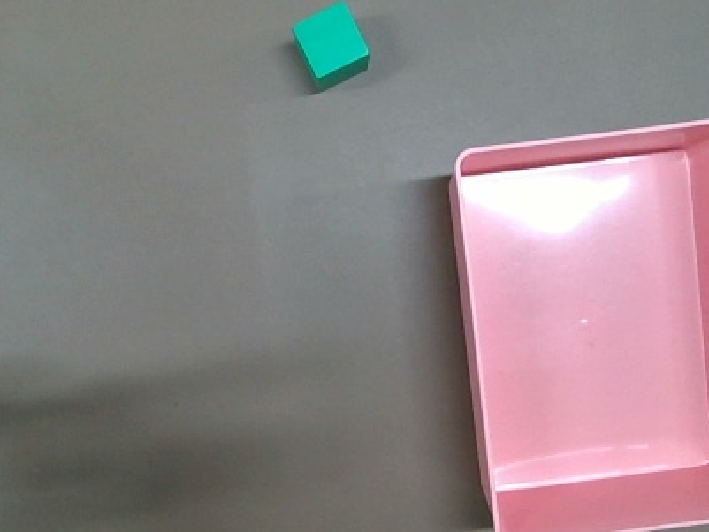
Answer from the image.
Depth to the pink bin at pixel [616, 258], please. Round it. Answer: about 63 centimeters
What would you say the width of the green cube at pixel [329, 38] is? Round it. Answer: about 5 centimeters
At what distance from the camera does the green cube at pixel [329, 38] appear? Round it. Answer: about 57 centimeters
